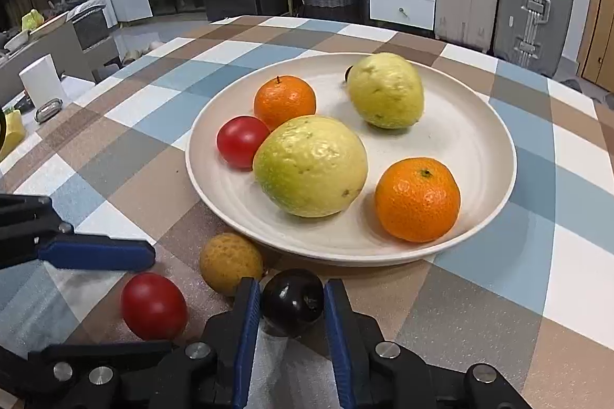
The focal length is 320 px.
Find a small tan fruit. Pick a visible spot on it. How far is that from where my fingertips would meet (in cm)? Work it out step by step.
Where the fingertips would meet: at (293, 301), depth: about 12.9 cm
Small tan fruit: at (229, 257), depth: about 12.9 cm
Ahead = object depth - fingertip depth = 12.9 - 12.9 = 0.0 cm
Right of the fingertips: about -2.6 cm
Down from the fingertips: about -1.8 cm
Total distance = sqrt(ahead^2 + right^2 + down^2) = sqrt(0.0^2 + (-2.6)^2 + (-1.8)^2) = 3.2 cm
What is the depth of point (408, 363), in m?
0.07
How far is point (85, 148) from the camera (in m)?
0.25
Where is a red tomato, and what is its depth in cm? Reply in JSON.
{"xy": [154, 309], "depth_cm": 11.5}
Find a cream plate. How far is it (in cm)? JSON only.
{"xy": [460, 129], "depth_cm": 19.7}
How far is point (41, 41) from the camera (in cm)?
83.1
